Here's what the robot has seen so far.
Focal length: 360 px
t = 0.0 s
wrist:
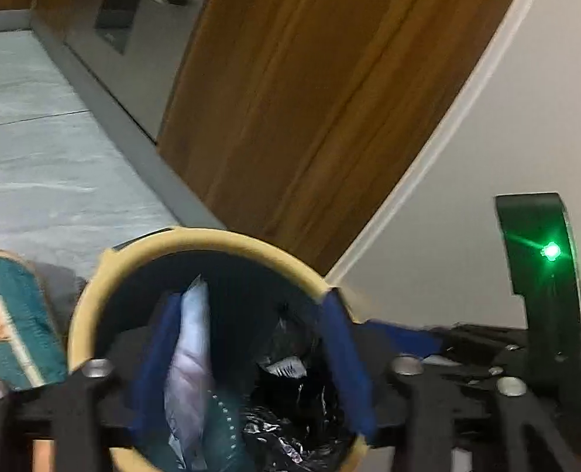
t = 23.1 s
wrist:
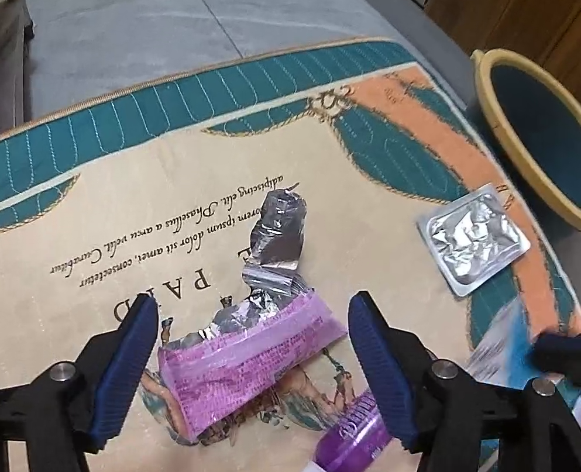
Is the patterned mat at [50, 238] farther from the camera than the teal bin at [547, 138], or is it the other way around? In this photo, of the patterned mat at [50, 238] and the teal bin at [547, 138], the more distant one is the teal bin.
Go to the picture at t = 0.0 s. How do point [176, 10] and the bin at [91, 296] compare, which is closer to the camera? Between point [176, 10] and the bin at [91, 296], the one more in the foreground is the bin at [91, 296].
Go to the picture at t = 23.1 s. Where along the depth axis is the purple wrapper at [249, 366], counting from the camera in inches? The purple wrapper at [249, 366] appears at a camera distance of 6.3 inches.
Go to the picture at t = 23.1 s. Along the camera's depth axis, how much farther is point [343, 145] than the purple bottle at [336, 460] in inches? Relative to the camera, point [343, 145] is deeper than the purple bottle at [336, 460] by 4.6 inches.
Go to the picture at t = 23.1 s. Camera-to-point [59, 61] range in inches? The camera sees point [59, 61] at a depth of 21.3 inches.
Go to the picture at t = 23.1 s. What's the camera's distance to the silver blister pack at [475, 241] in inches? The image puts the silver blister pack at [475, 241] at a depth of 10.0 inches.
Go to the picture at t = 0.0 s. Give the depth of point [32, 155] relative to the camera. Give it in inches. In camera coordinates, point [32, 155] has a depth of 24.4 inches.
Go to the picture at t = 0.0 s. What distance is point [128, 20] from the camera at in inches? From the lens, point [128, 20] is about 23.9 inches away.
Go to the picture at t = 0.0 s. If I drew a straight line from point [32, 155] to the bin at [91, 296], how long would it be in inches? Measured point to point, point [32, 155] and the bin at [91, 296] are 23.8 inches apart.
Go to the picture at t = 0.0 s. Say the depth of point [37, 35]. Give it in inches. Along the camera's viewing axis, point [37, 35] is 37.6 inches out.
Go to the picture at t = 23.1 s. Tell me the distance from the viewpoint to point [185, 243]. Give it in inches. Point [185, 243] has a depth from the camera of 8.7 inches.
